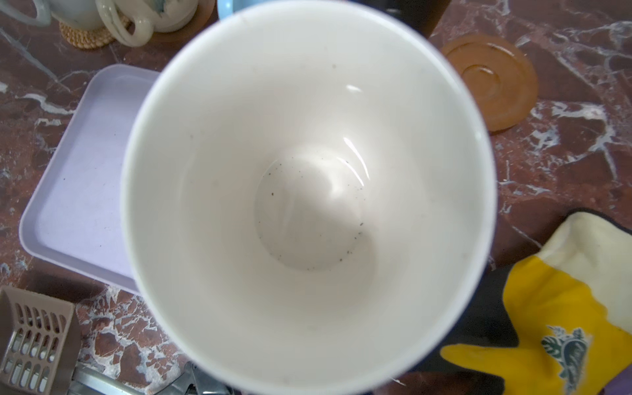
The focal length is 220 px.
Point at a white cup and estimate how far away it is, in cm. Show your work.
Pixel: (156, 15)
Endpoints: (104, 23), (186, 23)
Span in the image = 186 - 104 = 82 px
True span ≈ 8.5 cm
Depth = focal length × true span / span in the image = 220 × 8.5 / 82 = 22.8 cm
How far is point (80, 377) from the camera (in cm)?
21.6
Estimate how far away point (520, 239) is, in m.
0.21
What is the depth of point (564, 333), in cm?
15.1
